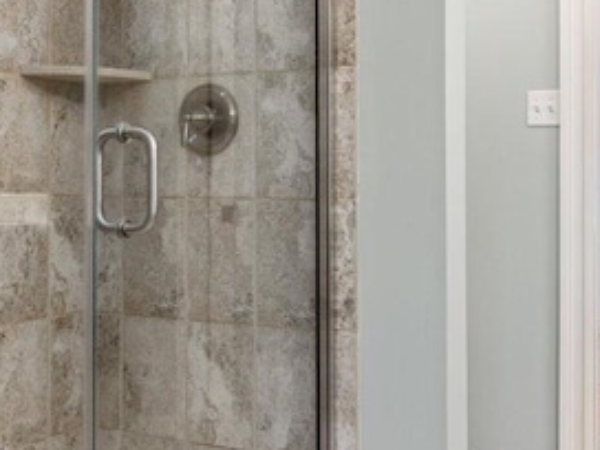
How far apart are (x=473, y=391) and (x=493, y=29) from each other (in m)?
1.22

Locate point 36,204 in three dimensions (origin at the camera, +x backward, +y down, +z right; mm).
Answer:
(-2251, -58, -666)

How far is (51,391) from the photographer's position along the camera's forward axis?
7.67ft

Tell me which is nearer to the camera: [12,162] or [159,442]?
[159,442]

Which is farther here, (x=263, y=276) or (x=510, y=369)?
(x=510, y=369)

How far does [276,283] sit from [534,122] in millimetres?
1231

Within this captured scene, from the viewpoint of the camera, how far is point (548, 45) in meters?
2.66

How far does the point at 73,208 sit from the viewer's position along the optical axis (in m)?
2.18

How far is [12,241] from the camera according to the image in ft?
7.32

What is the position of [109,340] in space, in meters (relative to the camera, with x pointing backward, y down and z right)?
(-1.57, 0.20, -0.34)

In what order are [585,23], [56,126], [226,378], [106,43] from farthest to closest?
[585,23] → [56,126] → [226,378] → [106,43]

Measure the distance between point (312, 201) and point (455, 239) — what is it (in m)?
0.34

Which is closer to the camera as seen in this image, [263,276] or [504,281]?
[263,276]

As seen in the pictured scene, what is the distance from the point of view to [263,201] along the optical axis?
185 cm

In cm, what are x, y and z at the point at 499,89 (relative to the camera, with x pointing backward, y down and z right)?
(-276, -45, 67)

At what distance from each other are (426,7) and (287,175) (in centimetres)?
49

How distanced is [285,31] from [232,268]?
1.76ft

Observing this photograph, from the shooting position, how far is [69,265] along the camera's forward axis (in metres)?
2.26

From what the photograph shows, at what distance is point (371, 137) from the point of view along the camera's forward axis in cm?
194

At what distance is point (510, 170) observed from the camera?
274cm

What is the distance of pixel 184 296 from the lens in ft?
5.55

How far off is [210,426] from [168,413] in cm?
11

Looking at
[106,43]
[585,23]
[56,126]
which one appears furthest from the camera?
[585,23]
